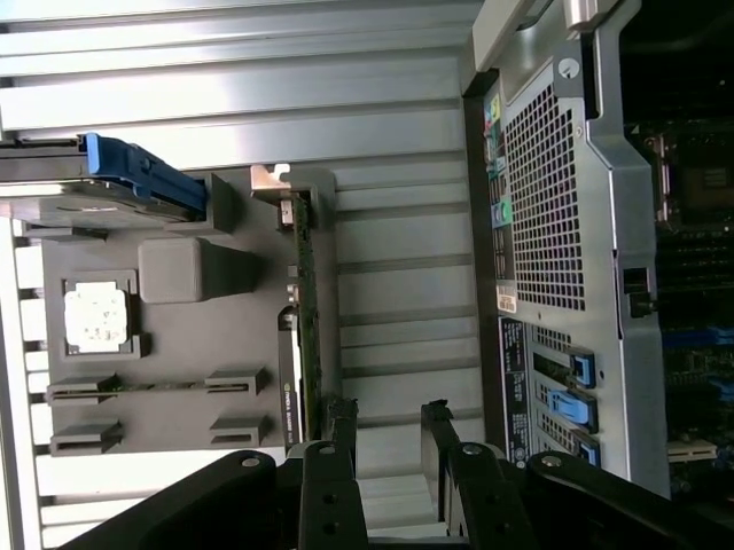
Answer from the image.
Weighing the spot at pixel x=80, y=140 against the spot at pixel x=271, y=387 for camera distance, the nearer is the spot at pixel x=80, y=140.
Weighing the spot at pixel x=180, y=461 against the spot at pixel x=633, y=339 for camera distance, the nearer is the spot at pixel x=633, y=339.
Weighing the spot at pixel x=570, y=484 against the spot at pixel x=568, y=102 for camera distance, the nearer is the spot at pixel x=570, y=484.
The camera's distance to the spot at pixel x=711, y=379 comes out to 33.0 centimeters.
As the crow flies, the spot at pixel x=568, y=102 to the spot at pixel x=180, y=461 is 35.2 centimeters.
